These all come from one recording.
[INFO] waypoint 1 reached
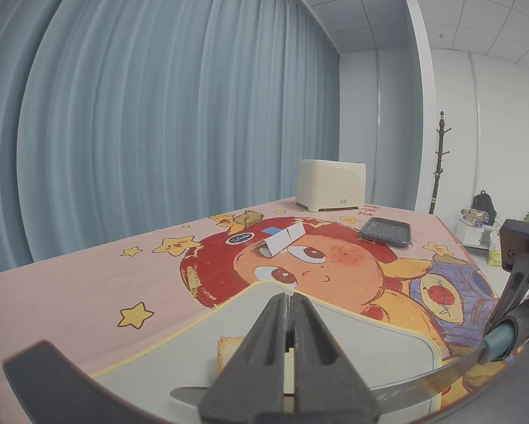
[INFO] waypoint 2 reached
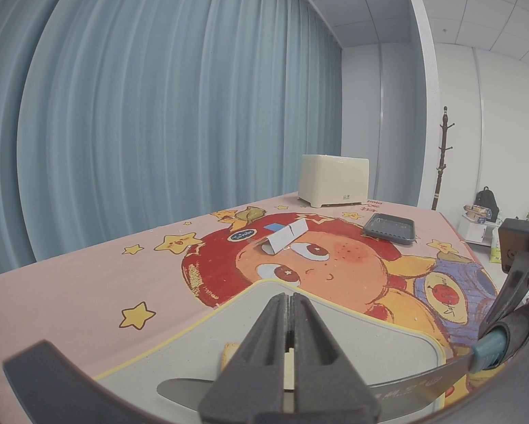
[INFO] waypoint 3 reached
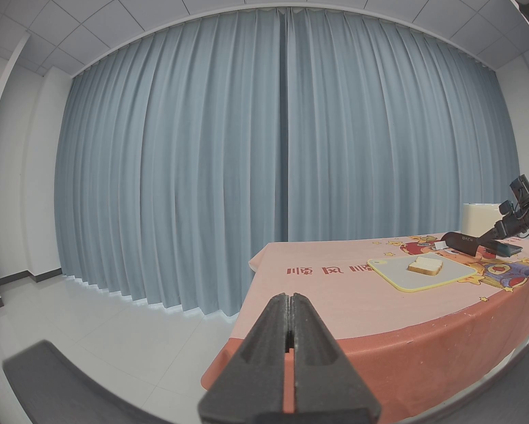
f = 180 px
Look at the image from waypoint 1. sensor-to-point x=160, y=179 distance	0.768 m.
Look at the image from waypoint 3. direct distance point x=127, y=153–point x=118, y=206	0.466 m.
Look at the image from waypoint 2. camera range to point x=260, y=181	1.300 m.
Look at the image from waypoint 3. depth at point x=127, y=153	1.311 m.
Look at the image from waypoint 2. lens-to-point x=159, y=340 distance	0.118 m.
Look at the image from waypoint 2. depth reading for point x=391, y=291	0.168 m.
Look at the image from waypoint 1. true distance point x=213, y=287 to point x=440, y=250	0.404 m.
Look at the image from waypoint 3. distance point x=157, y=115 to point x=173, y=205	0.780 m.
